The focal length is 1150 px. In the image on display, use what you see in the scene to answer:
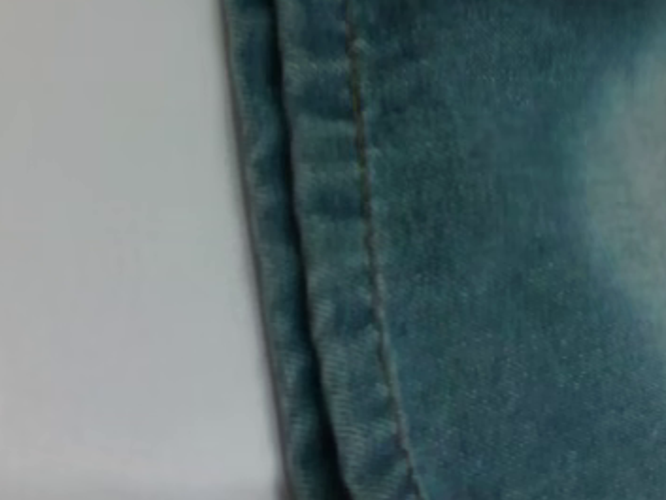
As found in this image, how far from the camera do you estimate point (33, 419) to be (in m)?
0.166

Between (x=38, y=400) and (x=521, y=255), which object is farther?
(x=521, y=255)

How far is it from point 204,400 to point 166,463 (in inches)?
0.46

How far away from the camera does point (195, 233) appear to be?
0.617 ft

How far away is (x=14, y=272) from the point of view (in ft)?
0.545

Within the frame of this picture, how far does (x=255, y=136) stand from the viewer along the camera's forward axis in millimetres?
197

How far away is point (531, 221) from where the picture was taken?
238 mm

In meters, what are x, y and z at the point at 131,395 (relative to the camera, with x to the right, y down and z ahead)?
(-0.031, 0.022, 0.177)

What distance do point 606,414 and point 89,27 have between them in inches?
5.40

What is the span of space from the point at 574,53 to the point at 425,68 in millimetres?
48

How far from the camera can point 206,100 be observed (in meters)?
0.192

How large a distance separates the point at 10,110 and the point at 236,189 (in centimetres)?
4.2

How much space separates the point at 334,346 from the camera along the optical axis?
0.200 meters

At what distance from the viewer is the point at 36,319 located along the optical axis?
0.168 m

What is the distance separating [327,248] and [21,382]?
59 millimetres

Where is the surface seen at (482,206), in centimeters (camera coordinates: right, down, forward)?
(3.0, -0.9, 22.7)

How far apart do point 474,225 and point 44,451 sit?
9.6 centimetres

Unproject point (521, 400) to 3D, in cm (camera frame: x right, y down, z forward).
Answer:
(3.7, 3.0, 22.9)

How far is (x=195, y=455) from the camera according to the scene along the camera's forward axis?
0.604 feet

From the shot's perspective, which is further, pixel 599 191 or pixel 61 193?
pixel 599 191
